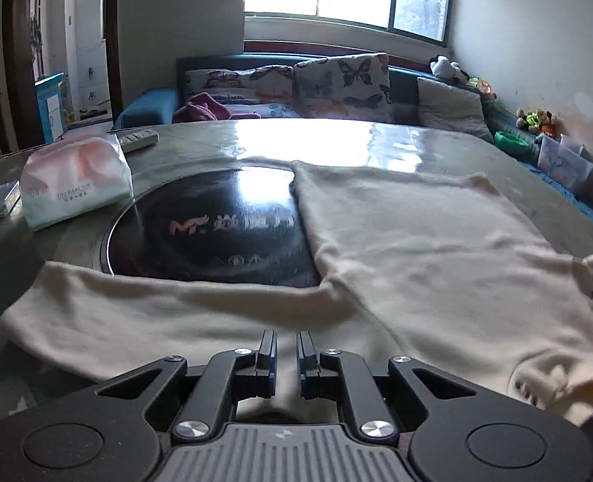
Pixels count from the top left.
Question: How far from the camera would you say the cream long-sleeved sweater near [433, 255] is?
A) 16.6 centimetres B) 26.0 centimetres C) 10.6 centimetres D) 6.8 centimetres
Answer: B

Question: What's the 3D distance pixel [367, 54] to the tissue pack near [74, 182]?
A) 859.6 centimetres B) 409.2 centimetres C) 194.8 centimetres D) 1805.9 centimetres
Answer: C

Question: How far into the scene is the remote near [138, 137], counting from the camera?
A) 21.6 centimetres B) 42.2 centimetres
Answer: B

Question: If you stretched a string from the black round hob near [207, 234] straight to the remote near [138, 137], how long would it be?
A) 15.4 centimetres B) 26.8 centimetres
Answer: B

Question: Calculate the distance from the cream long-sleeved sweater near [433, 255] to pixel [324, 82].
A) 175.1 centimetres B) 330.0 centimetres C) 92.9 centimetres D) 622.2 centimetres
Answer: A

Question: Which has more distance from the camera: pixel [367, 54] or pixel [330, 238]?
A) pixel [367, 54] B) pixel [330, 238]
Answer: A

Question: Compare the depth of pixel [47, 79] and the tissue pack near [74, 182]; which is closer to the camera?
A) the tissue pack near [74, 182] B) pixel [47, 79]
Answer: A

